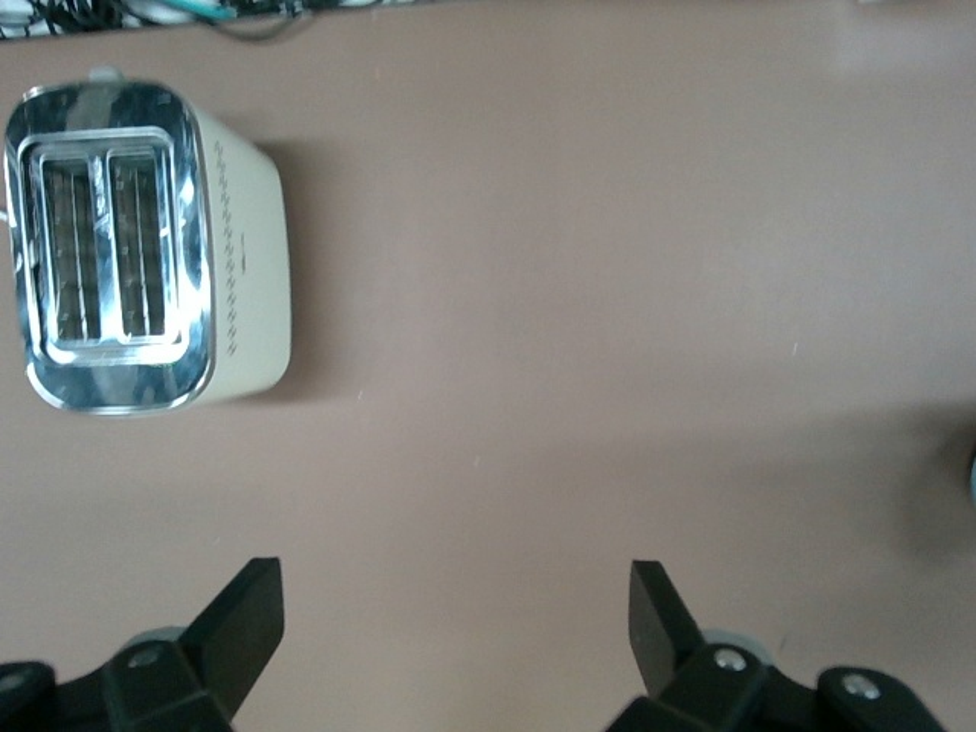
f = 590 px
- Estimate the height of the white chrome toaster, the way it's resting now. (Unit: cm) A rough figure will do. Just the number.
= 18
